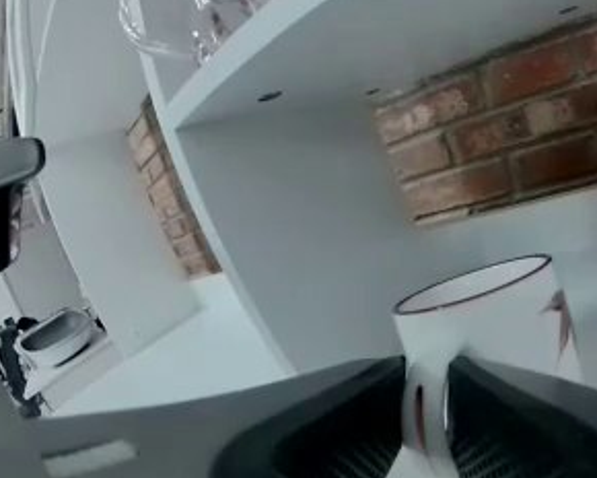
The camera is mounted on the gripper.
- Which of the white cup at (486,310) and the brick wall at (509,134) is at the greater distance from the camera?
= brick wall
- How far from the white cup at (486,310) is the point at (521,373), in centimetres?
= 2.4
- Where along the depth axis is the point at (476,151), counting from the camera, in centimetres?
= 34.6
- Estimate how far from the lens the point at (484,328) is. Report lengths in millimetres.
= 89
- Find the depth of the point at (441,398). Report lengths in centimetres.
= 9.4
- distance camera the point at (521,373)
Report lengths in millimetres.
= 74
